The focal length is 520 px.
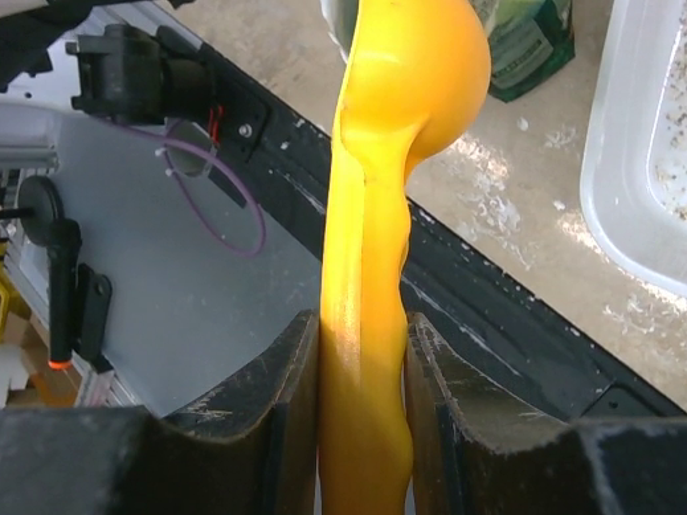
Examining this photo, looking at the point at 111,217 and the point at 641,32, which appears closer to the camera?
the point at 641,32

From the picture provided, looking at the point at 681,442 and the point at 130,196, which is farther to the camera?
the point at 130,196

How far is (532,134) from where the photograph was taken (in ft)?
1.33

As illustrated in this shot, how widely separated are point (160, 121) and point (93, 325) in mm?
416

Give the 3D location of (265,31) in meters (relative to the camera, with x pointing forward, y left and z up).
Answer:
(0.544, 0.081, 0.236)

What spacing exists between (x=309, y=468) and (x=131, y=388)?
2.538 ft

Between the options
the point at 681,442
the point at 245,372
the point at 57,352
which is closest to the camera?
the point at 681,442

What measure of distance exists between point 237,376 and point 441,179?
0.39 meters

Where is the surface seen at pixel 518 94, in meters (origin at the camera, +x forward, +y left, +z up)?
(0.397, -0.136, 0.126)

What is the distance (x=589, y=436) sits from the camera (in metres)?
0.03

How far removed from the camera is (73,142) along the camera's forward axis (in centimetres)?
77.2

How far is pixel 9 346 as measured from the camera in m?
2.48

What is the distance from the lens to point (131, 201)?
0.71 meters

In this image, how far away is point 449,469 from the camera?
6.4cm

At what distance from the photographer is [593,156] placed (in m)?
0.31

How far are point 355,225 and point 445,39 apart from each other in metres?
0.06

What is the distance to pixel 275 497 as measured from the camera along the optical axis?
0.07 m

